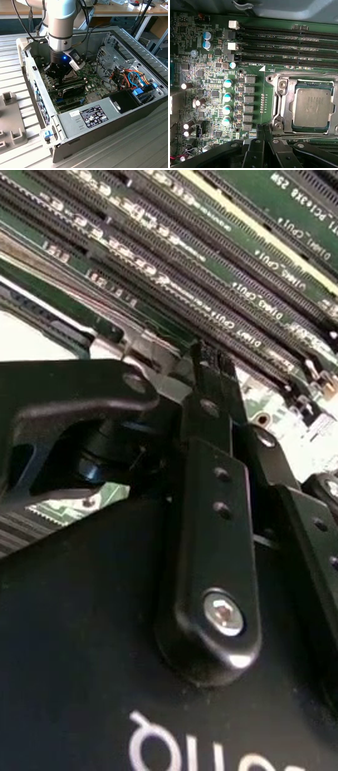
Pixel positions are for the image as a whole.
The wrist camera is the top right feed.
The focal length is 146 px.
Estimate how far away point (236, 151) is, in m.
0.098
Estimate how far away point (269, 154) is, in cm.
10.2
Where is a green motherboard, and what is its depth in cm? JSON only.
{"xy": [212, 98], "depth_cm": 16.3}
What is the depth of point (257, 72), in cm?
16.1
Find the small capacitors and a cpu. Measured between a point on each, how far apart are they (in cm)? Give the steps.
Small capacitors: pixel (227, 100), depth ≈ 15.6 cm
Cpu: pixel (311, 107), depth ≈ 15.9 cm
Difference in the image plane ≈ 9.3 cm
Depth difference = 15.9 − 15.6 = 0.3 cm
Total distance = √(difference in the image plane² + depth difference²) = √(9.3² + 0.3²) = 9.3 cm
